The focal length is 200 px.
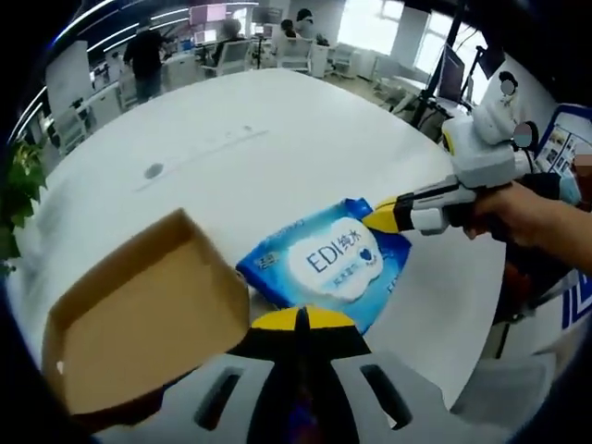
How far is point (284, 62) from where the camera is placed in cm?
253.5

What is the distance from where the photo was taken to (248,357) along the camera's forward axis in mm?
56

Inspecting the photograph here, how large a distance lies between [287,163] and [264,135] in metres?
0.101

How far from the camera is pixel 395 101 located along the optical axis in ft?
6.002

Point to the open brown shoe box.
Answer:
(139,319)

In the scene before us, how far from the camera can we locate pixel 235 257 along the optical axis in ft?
0.699

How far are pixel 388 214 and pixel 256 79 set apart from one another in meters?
0.763

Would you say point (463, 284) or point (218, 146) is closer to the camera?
point (463, 284)

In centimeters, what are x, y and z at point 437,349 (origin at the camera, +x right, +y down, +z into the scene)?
(17.1, 16.4, 16.4)

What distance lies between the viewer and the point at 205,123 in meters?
0.378

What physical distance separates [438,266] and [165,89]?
3.077 meters

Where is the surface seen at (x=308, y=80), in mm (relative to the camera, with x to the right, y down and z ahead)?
(22, -589, 668)

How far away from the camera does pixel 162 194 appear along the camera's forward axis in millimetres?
249

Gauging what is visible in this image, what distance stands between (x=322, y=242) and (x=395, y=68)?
4.707 m

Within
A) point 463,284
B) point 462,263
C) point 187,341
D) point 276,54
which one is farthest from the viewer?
point 276,54

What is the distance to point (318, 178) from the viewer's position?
11.95 inches

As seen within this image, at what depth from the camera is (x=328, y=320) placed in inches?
3.55

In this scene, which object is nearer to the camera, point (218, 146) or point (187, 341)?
point (187, 341)
